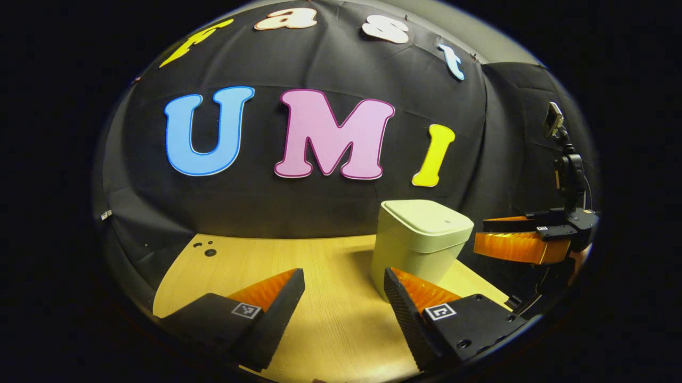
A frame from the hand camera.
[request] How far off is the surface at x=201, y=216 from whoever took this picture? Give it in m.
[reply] 0.468 m
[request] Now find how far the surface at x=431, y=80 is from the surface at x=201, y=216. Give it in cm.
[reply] 107.2 cm
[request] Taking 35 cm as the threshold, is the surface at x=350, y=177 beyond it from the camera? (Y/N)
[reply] Y
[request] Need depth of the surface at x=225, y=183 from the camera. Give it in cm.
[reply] 44.0 cm
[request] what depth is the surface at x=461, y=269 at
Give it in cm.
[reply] 50.1 cm
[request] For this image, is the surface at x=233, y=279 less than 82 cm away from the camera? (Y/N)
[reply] Y
